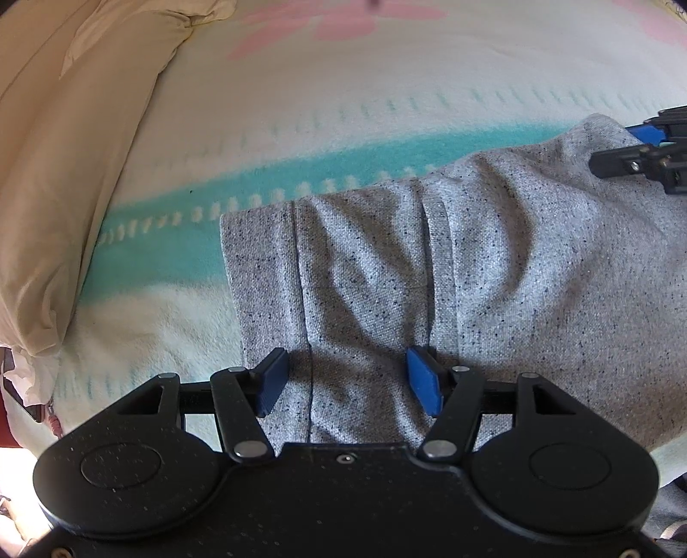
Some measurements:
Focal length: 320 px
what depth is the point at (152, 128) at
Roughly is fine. 11 in.
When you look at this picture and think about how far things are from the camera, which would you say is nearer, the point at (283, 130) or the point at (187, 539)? The point at (187, 539).
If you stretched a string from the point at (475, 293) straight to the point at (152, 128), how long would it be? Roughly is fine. 14 in.
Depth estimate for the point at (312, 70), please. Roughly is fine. 10 in.
